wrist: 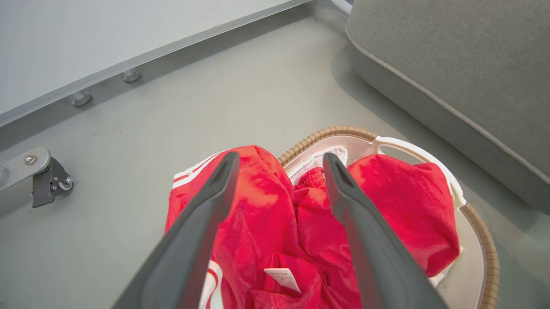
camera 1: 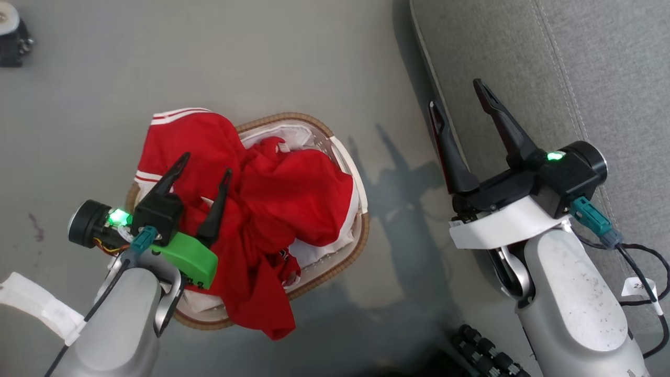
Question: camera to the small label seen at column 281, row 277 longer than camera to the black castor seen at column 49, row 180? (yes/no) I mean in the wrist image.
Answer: No

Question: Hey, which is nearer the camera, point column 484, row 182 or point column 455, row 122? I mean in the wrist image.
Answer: point column 455, row 122

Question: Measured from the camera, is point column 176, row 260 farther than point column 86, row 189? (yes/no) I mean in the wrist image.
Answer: No

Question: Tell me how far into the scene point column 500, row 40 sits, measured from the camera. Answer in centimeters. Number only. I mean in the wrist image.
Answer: 24.8

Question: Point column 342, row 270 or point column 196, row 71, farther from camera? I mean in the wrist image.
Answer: point column 196, row 71

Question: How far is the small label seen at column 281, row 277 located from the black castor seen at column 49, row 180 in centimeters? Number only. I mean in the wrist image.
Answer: 37.0

